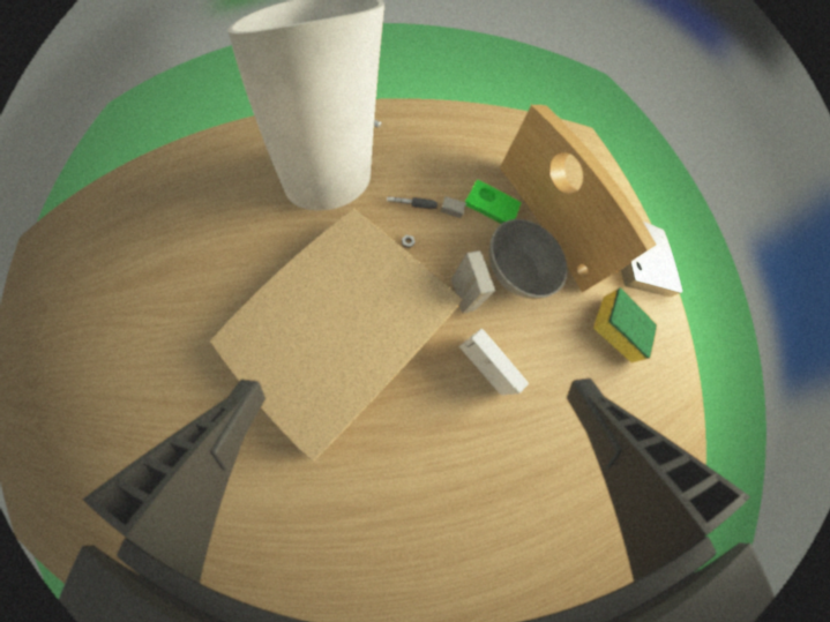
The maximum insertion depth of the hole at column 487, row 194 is 0.8 cm.
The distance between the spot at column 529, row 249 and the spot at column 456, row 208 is 10.2 cm.
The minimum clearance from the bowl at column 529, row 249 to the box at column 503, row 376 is 5.7 cm.
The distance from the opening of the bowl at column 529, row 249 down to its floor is 3.5 cm.
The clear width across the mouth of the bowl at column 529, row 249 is 9.1 cm.
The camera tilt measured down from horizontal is 71 degrees.
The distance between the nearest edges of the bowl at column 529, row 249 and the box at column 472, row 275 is 2.1 cm.
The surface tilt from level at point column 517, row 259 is 0 degrees.
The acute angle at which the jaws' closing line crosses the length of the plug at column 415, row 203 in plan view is 4 degrees.
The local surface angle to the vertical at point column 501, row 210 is 89 degrees.
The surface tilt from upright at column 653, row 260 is 90 degrees.
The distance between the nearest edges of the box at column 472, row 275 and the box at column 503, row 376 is 2.6 cm.
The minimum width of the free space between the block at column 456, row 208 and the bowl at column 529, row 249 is 5.0 cm.
